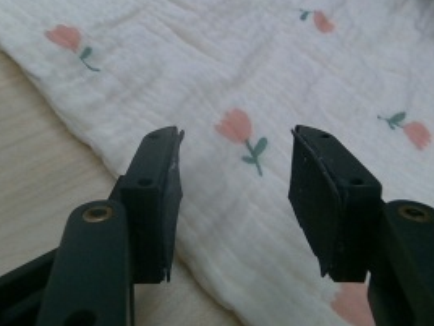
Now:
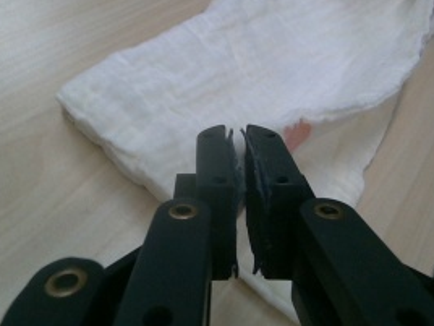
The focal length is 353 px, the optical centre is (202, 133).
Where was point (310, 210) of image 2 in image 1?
on the gripper
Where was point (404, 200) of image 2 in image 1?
out of view
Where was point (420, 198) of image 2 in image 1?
out of view
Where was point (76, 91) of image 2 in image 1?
hidden
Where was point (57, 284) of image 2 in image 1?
on the gripper
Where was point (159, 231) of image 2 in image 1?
on the gripper
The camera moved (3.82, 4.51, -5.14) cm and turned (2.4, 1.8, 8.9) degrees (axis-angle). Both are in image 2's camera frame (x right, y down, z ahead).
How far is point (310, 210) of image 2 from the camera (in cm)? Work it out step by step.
Match in image 1: it moves with the camera, so can't triangulate
Depth by eye ≈ 7.1 cm
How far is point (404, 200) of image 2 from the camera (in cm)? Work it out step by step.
Match in image 1: out of view, so can't triangulate
Depth by eye ≈ 17.2 cm
